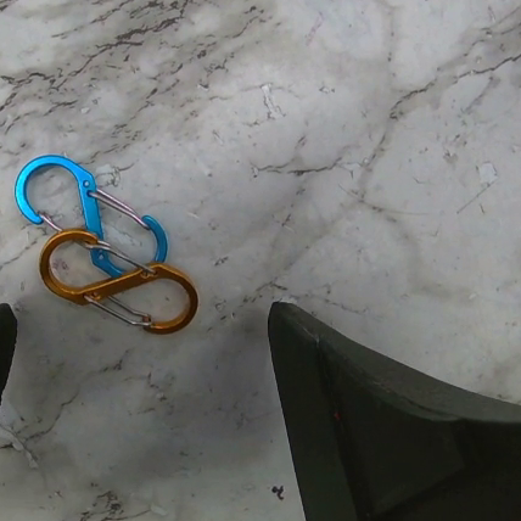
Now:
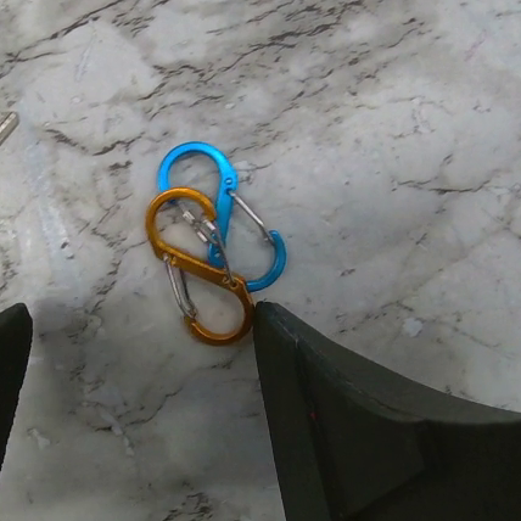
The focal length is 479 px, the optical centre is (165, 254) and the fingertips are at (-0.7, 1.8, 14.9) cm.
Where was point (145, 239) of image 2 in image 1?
[18, 255]
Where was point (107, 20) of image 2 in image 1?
out of view
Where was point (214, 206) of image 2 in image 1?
[83, 212]
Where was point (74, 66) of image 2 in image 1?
out of view
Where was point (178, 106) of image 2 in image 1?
[32, 116]
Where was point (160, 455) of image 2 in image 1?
[64, 463]
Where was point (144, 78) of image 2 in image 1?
out of view
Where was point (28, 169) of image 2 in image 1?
out of view
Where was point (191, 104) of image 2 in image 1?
[46, 112]
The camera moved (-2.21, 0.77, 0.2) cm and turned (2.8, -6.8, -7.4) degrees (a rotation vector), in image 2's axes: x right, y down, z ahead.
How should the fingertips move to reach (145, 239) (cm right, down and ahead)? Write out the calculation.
In image 1: (18, 255)
Lens distortion: small
Without the rotation = (18, 255) rotated by (-2.8, 6.8, 7.4) degrees = (78, 263)
Shift in x = 78 - 145 = -67 px
Pixels from centre = 78 - 165 = -87 px
Depth = (focal length × move right - pixels from centre × move ahead) / shift = (479 × (-2.21) - (-87) × 0.2) / (-67) = (-1058.59 - (-17.4)) / (-67) = -1041.19 / (-67) = 15.5 cm
Right of the camera = (x - centre x) × depth / focal length = (145 - 165) × 15.5 / 479 = -0.6 cm
Down from the camera = (y - centre y) × depth / focal length = (239 - 254) × 15.5 / 479 = -0.5 cm
From the fingertips = (right, down, depth) - fingertips = (-0.6, -0.5, 15.5) - (-0.7, 1.8, 14.9) = (0.1, -2.3, 0.6) cm
Is that point where the fingertips would close? no
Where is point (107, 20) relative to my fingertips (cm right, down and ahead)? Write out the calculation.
In image 1: out of view, so can't triangulate
Estimated depth ≈ 15.2 cm
Right of the camera = (x - centre x) × depth / focal length = (107 - 165) × 15.2 / 479 = -1.8 cm
Down from the camera = (y - centre y) × depth / focal length = (20 - 254) × 15.2 / 479 = -7.4 cm
From the fingertips = (right, down, depth) - fingertips = (-1.8, -7.4, 15.2) - (-0.7, 1.8, 14.9) = (-1.1, -9.2, 0.3) cm
Is that point where the fingertips would close? no
